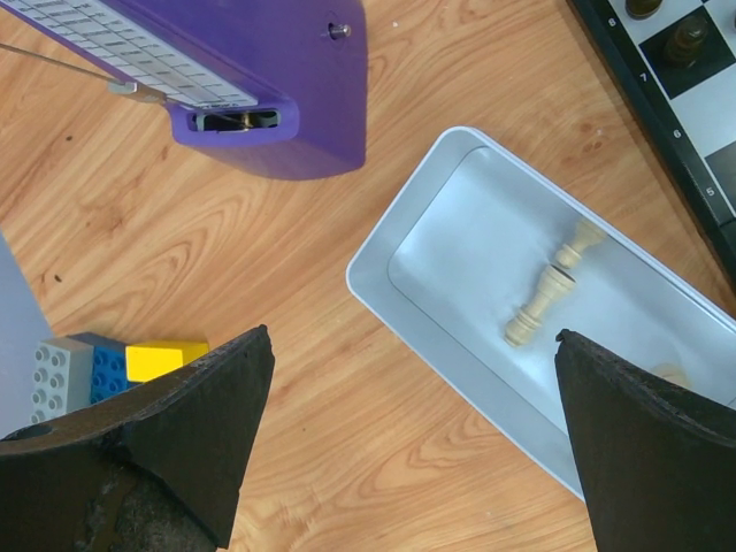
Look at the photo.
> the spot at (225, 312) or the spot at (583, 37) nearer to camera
The spot at (583, 37).
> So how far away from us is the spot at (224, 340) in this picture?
0.358 metres.
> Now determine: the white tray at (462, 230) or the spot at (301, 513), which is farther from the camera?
The spot at (301, 513).
